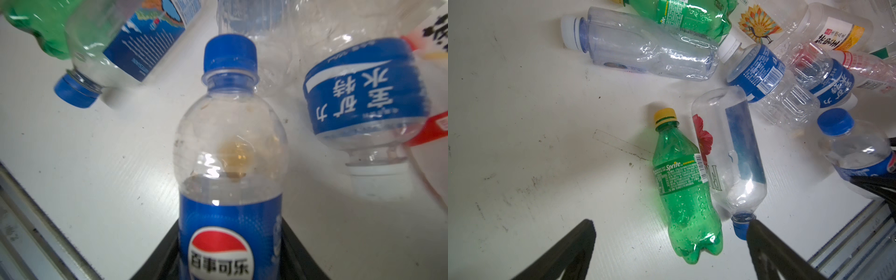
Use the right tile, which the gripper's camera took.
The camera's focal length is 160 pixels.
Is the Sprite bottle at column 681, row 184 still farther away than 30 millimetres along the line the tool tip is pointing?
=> yes
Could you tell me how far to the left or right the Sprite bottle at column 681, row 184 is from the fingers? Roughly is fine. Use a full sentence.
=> The TCP must translate sideways to align with the Sprite bottle at column 681, row 184, by 11 millimetres right.
